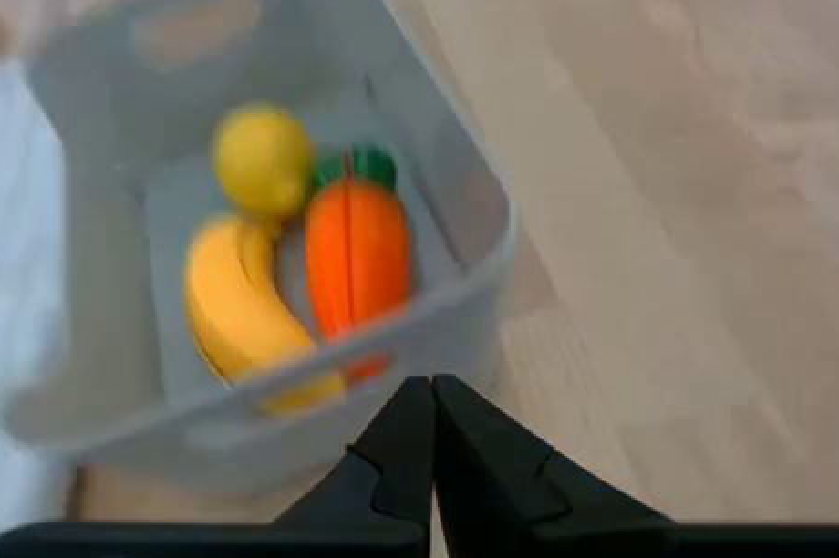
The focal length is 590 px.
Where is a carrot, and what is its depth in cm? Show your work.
Pixel: (358, 225)
Endpoints: (304, 247), (408, 236)
Span in the image = sqrt((408 - 304)^2 + (247 - 236)^2) = 105 px
Real span ≈ 3.5 cm
Depth = focal length * real span / span in the image = 590 * 3.5 / 105 = 19.7 cm
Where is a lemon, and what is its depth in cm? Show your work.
Pixel: (265, 155)
Endpoints: (264, 104), (264, 216)
Span in the image = 216 - 104 = 112 px
Real span ≈ 4.5 cm
Depth = focal length * real span / span in the image = 590 * 4.5 / 112 = 23.7 cm
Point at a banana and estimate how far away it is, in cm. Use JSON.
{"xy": [252, 338], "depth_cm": 18.3}
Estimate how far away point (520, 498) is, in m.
0.061
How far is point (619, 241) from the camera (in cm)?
20.9
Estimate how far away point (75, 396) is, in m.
0.171
